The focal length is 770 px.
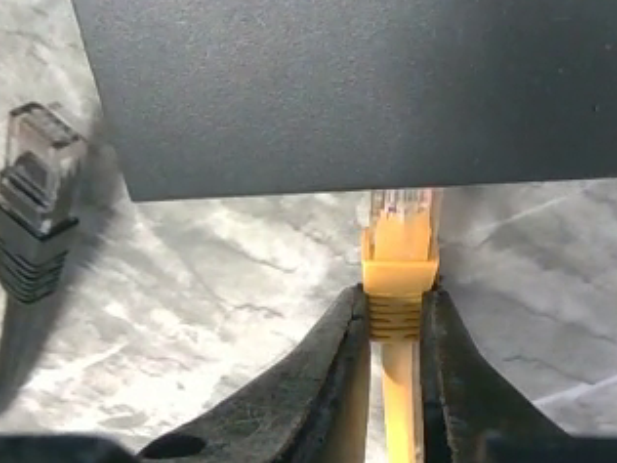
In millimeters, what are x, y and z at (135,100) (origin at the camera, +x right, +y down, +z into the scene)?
(-25, -19, 116)

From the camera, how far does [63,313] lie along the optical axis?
0.178m

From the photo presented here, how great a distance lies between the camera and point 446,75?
4.01 inches

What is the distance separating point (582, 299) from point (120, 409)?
11.0cm

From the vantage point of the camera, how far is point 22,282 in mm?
156

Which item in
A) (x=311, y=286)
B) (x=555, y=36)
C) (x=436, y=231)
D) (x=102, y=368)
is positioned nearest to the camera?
(x=555, y=36)

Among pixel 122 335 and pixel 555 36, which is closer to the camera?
pixel 555 36

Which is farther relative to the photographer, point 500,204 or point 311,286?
point 311,286

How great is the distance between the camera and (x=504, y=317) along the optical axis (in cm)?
14.7

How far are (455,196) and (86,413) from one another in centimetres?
10.6

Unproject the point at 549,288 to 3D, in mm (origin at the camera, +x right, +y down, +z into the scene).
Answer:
(46, 11, 142)

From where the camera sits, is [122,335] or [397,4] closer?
[397,4]

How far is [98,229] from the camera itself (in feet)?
0.540

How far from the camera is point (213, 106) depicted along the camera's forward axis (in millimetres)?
113

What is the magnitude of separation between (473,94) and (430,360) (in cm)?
3.7

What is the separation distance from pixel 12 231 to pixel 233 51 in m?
0.064

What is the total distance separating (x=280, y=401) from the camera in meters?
0.090

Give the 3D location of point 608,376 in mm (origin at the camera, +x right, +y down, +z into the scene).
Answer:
(59, 29, 147)

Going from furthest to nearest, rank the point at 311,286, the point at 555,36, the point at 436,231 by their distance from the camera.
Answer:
the point at 311,286
the point at 436,231
the point at 555,36

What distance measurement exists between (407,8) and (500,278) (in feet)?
0.207

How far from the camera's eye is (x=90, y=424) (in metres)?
0.193

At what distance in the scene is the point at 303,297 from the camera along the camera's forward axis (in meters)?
0.158

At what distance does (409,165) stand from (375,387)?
0.033 m
